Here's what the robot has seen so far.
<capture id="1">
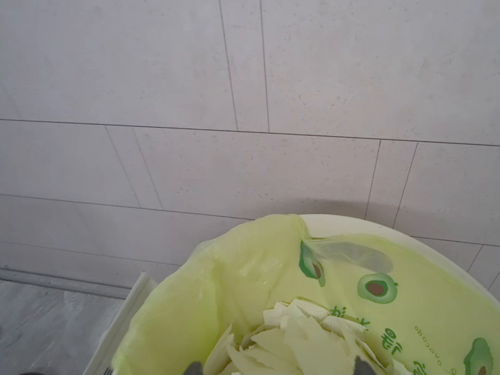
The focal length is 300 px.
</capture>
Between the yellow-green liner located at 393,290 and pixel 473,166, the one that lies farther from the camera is pixel 473,166.
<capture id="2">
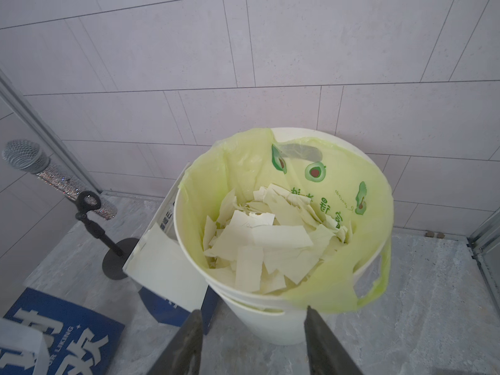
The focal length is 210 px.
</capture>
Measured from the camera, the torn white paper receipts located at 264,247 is 31 cm away.
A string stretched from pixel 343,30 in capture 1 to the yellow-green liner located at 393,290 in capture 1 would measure 23 cm.
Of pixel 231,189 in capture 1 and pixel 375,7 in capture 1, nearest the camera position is pixel 375,7 in capture 1.
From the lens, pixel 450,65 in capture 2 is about 33 cm away.
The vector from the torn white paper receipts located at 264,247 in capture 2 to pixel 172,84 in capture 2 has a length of 36 cm.
